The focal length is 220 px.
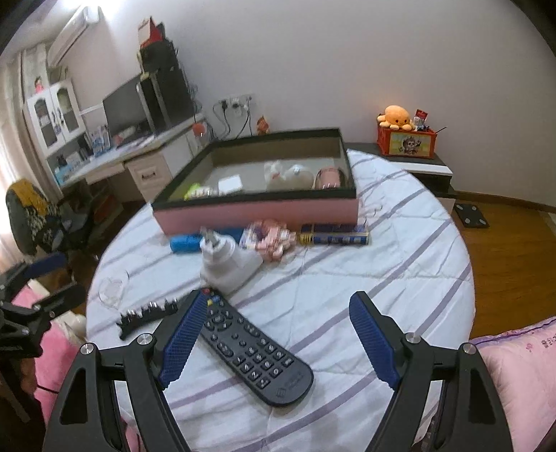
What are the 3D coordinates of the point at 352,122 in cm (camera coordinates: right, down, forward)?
(45.2, -63.4, 119.6)

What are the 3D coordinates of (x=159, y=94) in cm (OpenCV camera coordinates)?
(-64.6, -73.5, 93.6)

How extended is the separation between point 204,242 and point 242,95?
130.6 centimetres

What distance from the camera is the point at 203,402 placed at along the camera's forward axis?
0.128m

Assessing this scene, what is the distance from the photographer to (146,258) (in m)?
0.278

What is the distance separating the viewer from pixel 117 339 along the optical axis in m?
0.179

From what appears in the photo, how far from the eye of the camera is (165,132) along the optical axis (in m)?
1.031

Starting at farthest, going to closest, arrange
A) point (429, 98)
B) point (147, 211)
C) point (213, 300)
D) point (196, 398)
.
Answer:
point (429, 98)
point (147, 211)
point (213, 300)
point (196, 398)

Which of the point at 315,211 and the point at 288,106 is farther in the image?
the point at 288,106

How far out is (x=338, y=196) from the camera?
0.755ft

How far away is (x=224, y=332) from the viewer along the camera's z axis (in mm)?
167

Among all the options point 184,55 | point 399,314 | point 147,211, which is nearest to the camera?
point 399,314

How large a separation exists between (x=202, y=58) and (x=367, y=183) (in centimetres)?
137.8

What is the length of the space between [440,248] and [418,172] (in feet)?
3.094

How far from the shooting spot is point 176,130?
105.8 cm

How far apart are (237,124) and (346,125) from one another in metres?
0.689

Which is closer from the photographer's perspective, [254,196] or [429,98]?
[254,196]

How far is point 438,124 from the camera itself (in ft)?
3.372

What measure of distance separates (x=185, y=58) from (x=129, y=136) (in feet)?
2.529

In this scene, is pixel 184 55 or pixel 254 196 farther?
pixel 184 55

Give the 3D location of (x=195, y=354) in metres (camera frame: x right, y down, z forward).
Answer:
(-0.074, 0.114, 0.165)

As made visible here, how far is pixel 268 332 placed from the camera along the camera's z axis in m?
0.176

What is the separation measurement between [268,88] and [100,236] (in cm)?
200.8
